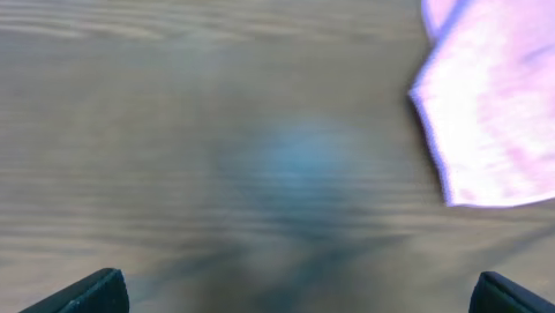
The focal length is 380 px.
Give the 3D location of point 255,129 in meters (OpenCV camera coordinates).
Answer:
(-0.016, -0.020, 0.279)

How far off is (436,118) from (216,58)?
0.185m

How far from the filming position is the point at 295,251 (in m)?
0.235

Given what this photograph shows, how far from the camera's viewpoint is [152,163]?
0.850 ft

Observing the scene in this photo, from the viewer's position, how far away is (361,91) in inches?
12.08

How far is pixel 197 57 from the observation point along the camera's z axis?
1.022 ft

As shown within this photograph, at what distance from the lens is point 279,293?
8.72 inches

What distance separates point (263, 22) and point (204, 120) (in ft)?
0.391

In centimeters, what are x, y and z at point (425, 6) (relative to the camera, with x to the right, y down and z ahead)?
(15.0, -15.2, 37.1)

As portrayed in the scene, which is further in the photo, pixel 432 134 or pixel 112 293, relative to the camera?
pixel 432 134

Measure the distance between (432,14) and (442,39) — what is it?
36 millimetres

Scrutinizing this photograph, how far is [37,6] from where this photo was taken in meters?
0.326

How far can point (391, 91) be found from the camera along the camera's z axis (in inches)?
12.18

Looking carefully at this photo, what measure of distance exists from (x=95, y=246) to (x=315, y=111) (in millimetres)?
177

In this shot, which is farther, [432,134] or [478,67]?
[478,67]

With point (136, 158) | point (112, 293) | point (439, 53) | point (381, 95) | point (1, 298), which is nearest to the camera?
point (112, 293)

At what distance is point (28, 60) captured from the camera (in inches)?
11.63

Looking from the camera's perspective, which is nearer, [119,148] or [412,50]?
[119,148]

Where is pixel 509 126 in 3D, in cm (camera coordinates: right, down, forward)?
(19.2, -2.5, 30.0)

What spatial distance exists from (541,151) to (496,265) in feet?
0.368

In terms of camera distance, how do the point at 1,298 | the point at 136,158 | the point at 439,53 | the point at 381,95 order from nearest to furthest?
the point at 1,298
the point at 136,158
the point at 381,95
the point at 439,53

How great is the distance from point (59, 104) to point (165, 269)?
0.149 meters

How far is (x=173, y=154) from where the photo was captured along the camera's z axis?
0.263 metres
